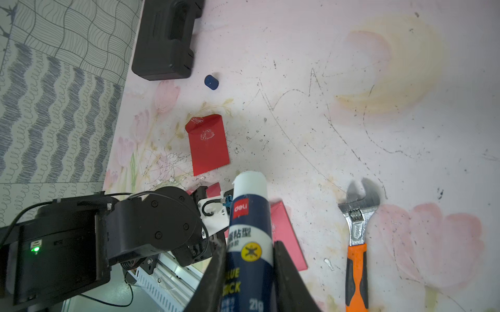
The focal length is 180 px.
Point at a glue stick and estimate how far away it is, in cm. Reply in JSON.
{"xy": [249, 256], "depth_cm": 8.0}
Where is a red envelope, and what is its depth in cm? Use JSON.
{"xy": [204, 128], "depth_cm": 43.3}
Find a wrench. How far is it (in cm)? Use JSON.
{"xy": [358, 208], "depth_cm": 25.9}
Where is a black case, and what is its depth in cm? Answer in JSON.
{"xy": [164, 54], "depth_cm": 43.8}
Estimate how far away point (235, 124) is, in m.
0.392
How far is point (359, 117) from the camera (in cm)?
28.2
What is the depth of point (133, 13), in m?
0.664
